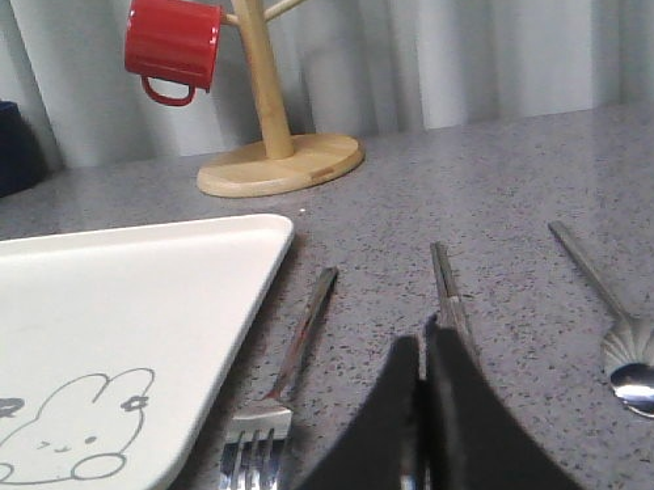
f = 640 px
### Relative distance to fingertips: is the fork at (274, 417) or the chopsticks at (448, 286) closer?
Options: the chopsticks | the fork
the fork

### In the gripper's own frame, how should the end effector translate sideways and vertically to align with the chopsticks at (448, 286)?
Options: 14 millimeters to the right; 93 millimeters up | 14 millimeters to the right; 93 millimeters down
14 millimeters to the right; 93 millimeters down

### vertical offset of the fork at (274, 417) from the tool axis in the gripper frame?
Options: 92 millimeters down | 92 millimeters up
92 millimeters down

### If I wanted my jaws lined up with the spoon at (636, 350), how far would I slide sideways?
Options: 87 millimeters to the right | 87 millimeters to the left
87 millimeters to the right

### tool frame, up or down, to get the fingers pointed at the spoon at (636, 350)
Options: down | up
down

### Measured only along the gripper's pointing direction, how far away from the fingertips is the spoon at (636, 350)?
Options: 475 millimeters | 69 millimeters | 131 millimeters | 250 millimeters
131 millimeters

